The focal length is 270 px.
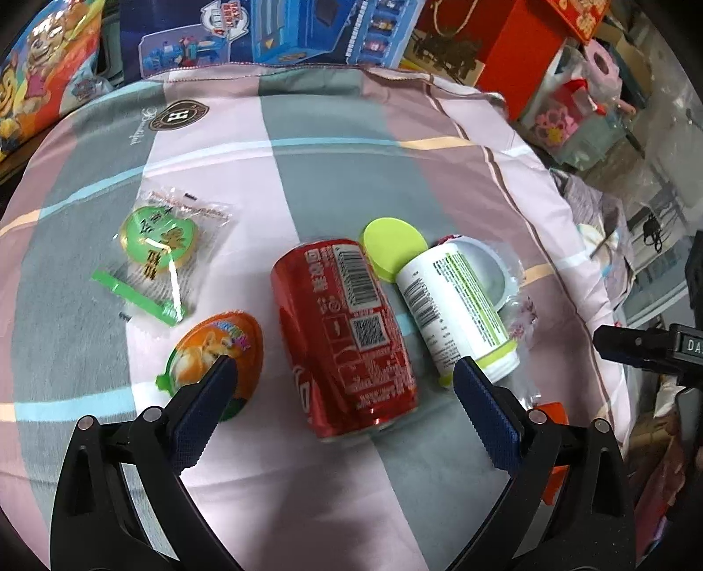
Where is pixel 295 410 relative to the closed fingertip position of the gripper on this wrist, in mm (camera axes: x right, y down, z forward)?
(-27, 36, 9)

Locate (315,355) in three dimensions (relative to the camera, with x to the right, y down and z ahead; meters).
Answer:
(-0.012, 0.029, 0.111)

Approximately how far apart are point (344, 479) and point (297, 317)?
0.323 feet

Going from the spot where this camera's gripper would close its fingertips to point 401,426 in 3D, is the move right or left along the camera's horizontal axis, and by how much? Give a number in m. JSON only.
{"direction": "right", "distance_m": 0.036}

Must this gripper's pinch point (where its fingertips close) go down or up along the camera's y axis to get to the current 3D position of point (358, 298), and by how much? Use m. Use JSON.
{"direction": "up", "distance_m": 0.029}

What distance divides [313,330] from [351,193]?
15.5 centimetres

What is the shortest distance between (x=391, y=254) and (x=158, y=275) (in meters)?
0.157

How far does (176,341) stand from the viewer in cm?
13.8

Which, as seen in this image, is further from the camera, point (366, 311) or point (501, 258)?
point (501, 258)

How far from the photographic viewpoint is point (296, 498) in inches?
4.47

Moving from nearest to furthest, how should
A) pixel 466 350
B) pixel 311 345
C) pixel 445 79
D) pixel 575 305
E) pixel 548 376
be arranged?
1. pixel 311 345
2. pixel 466 350
3. pixel 548 376
4. pixel 575 305
5. pixel 445 79

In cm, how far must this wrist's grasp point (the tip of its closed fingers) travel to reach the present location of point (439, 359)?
5.9

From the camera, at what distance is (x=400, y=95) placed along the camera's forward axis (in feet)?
1.130

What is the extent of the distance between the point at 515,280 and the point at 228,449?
23.1 centimetres

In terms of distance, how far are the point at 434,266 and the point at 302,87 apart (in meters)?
0.310

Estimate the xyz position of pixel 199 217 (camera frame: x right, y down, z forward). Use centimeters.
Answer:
(-9.5, -4.5, 15.6)

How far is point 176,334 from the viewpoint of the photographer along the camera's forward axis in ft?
0.460

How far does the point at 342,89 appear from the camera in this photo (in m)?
0.311

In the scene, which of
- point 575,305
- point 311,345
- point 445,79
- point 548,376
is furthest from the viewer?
point 445,79

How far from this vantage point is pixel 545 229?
29.8 cm

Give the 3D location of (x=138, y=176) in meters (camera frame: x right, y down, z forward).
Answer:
(-0.197, -0.104, 0.188)

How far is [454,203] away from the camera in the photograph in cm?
26.3

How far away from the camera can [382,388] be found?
105mm

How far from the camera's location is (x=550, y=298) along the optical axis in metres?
0.237

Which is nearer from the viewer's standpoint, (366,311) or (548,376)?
(366,311)

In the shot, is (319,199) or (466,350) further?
(319,199)

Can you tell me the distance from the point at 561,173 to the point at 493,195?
37.0 centimetres
